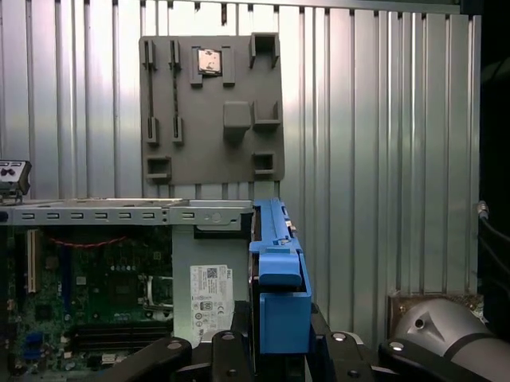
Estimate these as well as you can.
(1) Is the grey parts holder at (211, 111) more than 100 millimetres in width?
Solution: yes
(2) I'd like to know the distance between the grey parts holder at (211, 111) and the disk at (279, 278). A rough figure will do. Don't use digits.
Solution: three hundred seventy-nine millimetres
